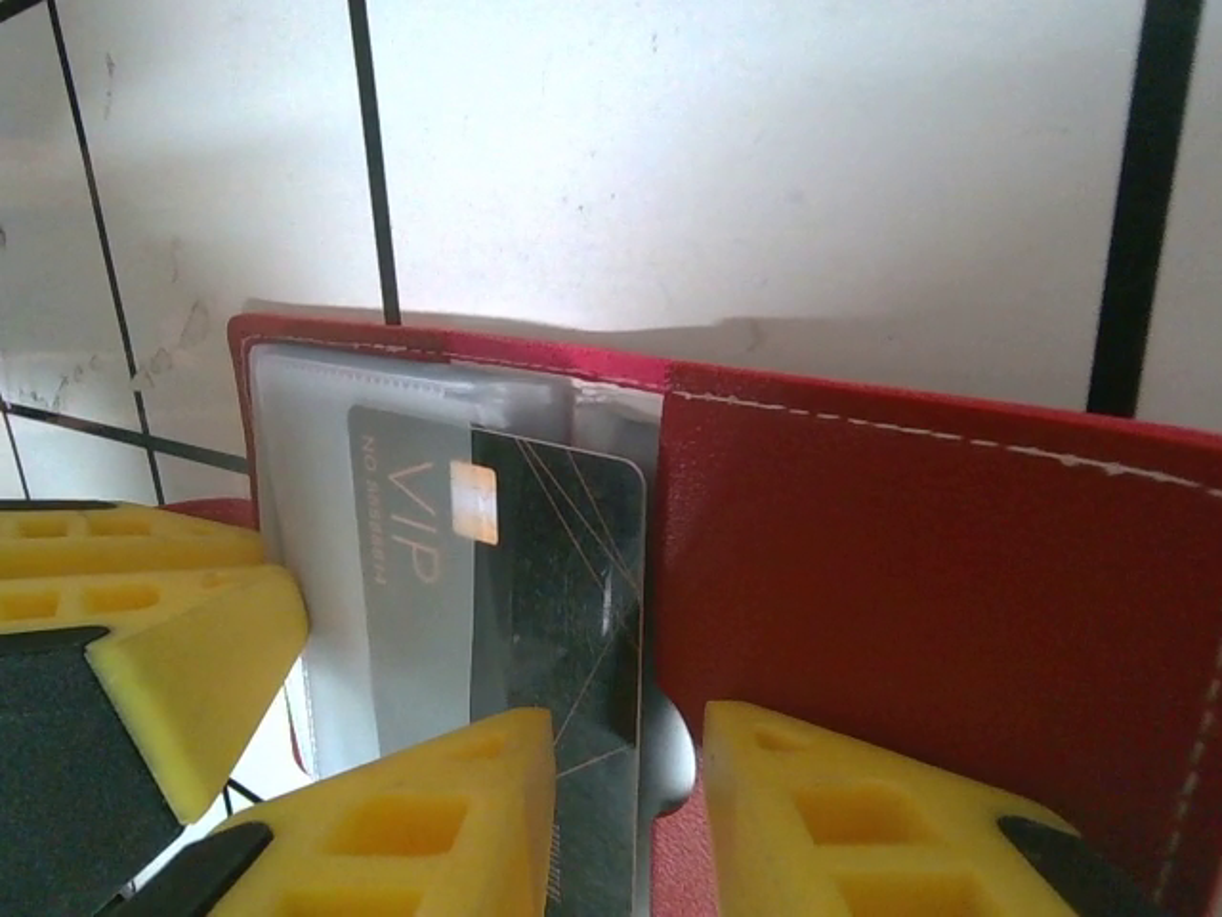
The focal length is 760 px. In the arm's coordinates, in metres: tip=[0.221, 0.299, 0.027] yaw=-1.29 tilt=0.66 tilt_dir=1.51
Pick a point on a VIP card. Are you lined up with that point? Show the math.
VIP card: pixel (564, 554)
Where the gripper would land, going straight down: (653, 722)
Offset right in the image ≈ -0.013 m
Offset up in the image ≈ 0.021 m
Image right, in the arm's axes = (cos(yaw), sin(yaw)) = (cos(-1.29), sin(-1.29)) = (0.277, -0.961)
Image up, in the arm's axes = (-sin(yaw), cos(yaw)) = (0.961, 0.277)
Move = offset right × image right + offset up × image up = -0.013 × (0.277, -0.961) + 0.021 × (0.961, 0.277) = (0.017, 0.018) m
New position = tip + move = (0.221, 0.299) + (0.017, 0.018) = (0.238, 0.317) m
Distance to move = √(0.017² + 0.018²) = 0.025 m
Lined up (within 0.02 m)? 0.025 ≥ 0.02, so no
